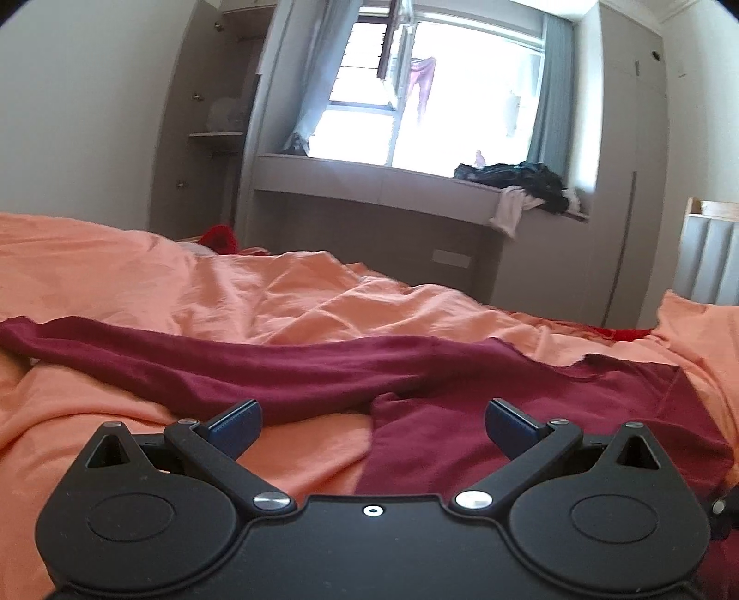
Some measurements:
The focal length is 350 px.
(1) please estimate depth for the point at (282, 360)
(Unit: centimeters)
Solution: 36
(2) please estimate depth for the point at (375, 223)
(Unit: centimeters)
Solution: 224
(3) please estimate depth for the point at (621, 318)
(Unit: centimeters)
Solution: 173
